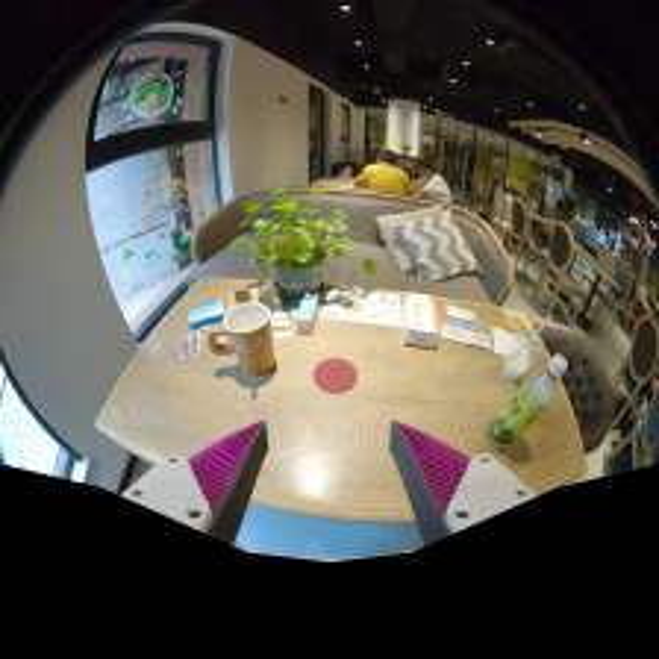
Query: Depth to the plant at pixel (295, 236), please. (Unit: centimeters)
Result: 59.0
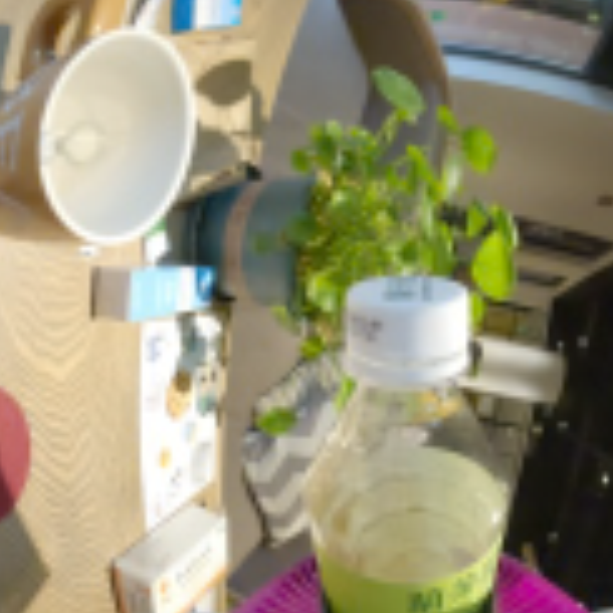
Query: Depth to the capped bottle at pixel (404, 515), please. (Unit: centimeters)
Result: 8.3
